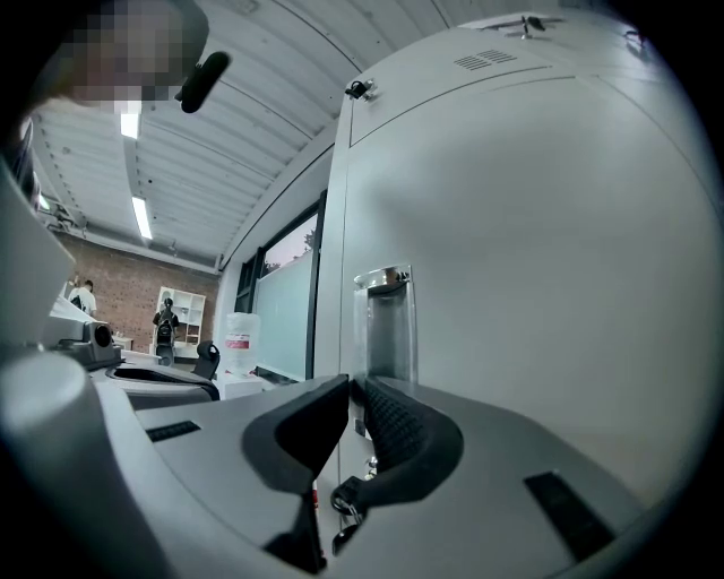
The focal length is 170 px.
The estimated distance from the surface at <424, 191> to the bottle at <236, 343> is 138.1 centimeters.
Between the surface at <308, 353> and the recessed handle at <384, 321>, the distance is 120.6 centimeters.
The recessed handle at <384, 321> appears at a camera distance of 10.9 centimeters.
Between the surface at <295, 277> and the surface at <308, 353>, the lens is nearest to the surface at <308, 353>.
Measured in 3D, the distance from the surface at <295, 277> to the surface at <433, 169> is 170.8 centimeters.
